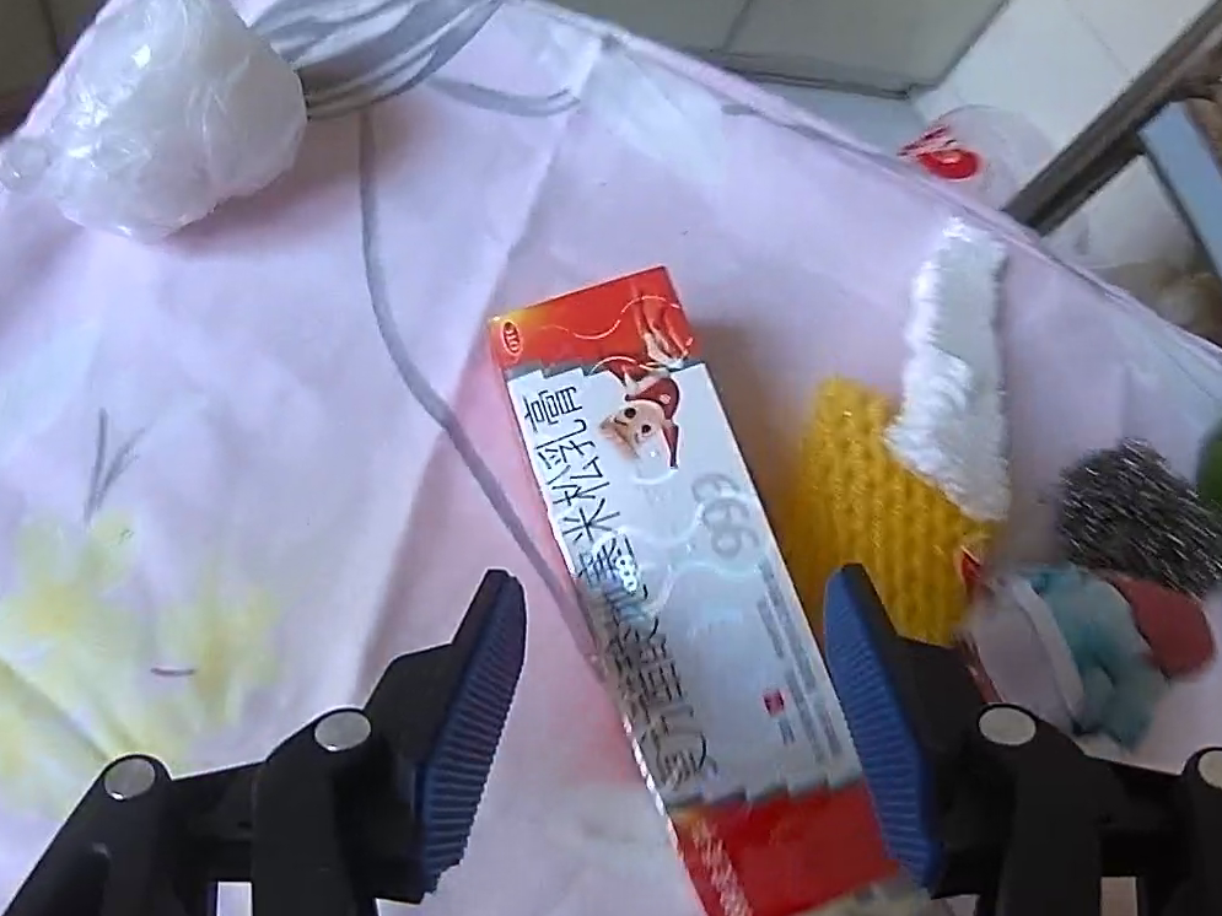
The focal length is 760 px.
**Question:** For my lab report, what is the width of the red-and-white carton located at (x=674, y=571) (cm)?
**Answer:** About 3.9 cm

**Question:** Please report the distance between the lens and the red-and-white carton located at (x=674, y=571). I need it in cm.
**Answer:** About 13.9 cm

